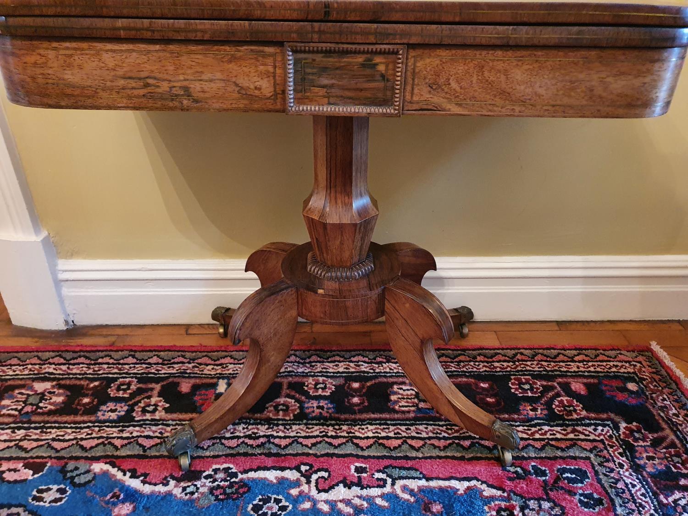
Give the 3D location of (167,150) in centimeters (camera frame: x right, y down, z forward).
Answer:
(-41, -25, 113)

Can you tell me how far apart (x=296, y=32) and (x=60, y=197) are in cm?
89

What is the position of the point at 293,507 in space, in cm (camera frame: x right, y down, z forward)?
(-8, 42, 81)

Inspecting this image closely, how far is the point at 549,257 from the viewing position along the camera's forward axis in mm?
1283

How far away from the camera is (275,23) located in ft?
1.88

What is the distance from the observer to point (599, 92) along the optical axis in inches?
23.1

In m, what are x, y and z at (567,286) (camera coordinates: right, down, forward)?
(0.60, 0.08, 1.30)

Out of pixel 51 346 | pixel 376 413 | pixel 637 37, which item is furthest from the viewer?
pixel 51 346

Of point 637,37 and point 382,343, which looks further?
point 382,343

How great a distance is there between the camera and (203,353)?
1.18 m

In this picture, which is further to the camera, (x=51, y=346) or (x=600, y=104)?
(x=51, y=346)

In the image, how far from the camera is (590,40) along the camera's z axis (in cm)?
56

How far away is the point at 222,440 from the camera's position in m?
0.94

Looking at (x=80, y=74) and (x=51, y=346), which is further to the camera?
(x=51, y=346)

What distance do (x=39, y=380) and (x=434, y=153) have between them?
105 centimetres

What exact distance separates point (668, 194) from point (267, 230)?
1014mm

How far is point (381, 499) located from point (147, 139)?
91cm

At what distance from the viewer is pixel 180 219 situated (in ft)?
3.99

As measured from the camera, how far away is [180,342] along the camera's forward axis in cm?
124

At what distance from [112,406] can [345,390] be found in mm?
498

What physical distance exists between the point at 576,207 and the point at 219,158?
899 millimetres

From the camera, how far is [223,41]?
583 millimetres

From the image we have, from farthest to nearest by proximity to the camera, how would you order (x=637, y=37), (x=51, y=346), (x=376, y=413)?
(x=51, y=346) > (x=376, y=413) > (x=637, y=37)
